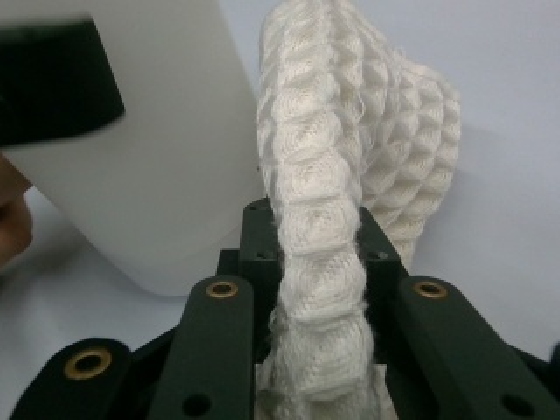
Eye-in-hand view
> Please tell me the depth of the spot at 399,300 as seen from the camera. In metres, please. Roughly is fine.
0.07 metres.
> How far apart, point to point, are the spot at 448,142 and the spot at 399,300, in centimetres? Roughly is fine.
9 centimetres.
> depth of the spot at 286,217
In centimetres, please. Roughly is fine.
8 centimetres.
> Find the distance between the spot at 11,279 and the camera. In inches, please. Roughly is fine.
8 inches.
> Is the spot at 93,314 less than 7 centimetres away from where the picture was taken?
Nope.
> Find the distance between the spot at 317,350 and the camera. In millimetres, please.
72 millimetres.
